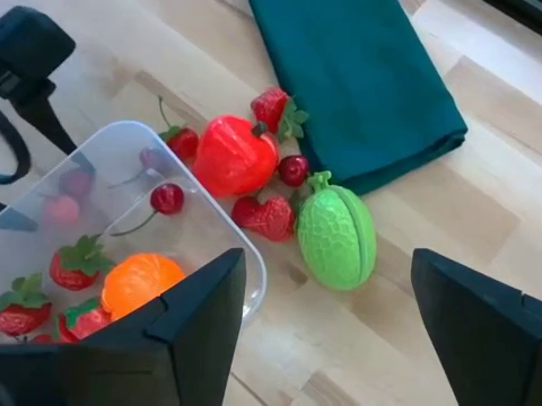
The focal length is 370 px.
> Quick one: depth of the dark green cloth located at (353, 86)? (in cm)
28.5 cm
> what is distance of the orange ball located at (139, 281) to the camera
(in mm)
236 mm
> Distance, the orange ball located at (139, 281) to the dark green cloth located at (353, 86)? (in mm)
210 mm
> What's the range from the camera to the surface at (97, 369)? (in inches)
1.6 in
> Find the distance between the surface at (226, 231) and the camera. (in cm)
28.3 cm
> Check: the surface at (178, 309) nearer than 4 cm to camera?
no
